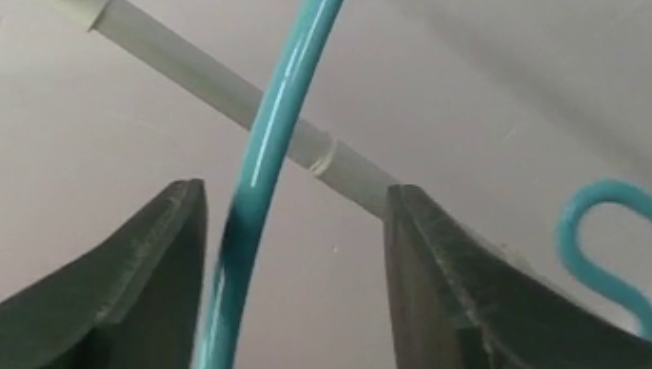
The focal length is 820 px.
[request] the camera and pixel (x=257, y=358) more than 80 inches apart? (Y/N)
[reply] N
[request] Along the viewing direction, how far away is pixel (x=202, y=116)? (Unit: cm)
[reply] about 65.0 centimeters
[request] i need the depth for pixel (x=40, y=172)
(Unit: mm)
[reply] about 729 millimeters
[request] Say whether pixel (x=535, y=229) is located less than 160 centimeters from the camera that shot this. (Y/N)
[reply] Y
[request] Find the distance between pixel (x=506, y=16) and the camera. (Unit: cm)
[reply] about 54.1 centimeters
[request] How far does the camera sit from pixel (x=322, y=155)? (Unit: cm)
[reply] about 39.9 centimeters
